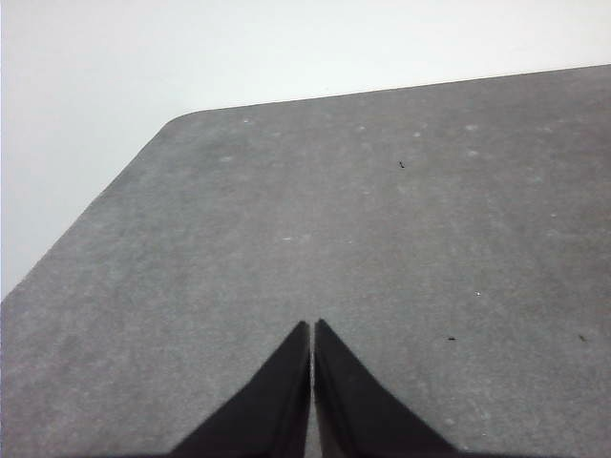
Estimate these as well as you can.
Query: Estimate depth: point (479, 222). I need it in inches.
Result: Roughly 14.1 inches.
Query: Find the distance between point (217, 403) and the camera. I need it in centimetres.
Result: I'd estimate 24.3 centimetres.
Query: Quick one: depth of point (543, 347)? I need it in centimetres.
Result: Depth: 24.8 centimetres.
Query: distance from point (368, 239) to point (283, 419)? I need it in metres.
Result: I get 0.282 metres.
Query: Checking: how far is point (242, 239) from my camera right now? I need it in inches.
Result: Depth: 14.9 inches.
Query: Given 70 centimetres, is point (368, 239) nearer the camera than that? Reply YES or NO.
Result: YES
